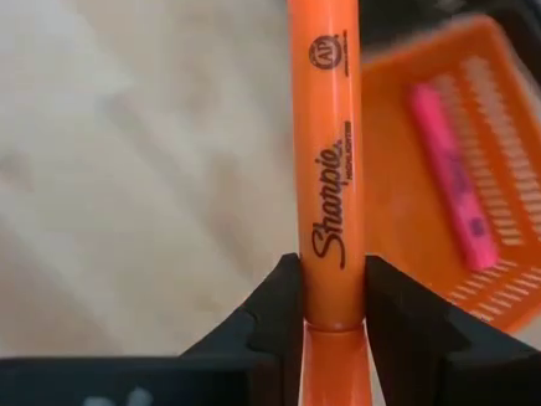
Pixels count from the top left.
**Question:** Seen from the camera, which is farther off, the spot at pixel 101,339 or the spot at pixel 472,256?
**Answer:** the spot at pixel 472,256

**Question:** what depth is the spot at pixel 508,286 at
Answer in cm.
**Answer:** About 23.0 cm.

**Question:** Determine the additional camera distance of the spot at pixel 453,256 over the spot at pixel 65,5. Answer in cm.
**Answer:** That's about 3.8 cm.

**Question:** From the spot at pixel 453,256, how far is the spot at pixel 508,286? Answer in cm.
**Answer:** Estimated: 3.5 cm.

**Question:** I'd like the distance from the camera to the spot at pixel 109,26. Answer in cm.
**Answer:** Around 21.8 cm.

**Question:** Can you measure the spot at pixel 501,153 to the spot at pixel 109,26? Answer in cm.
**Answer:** Best guess: 23.1 cm.

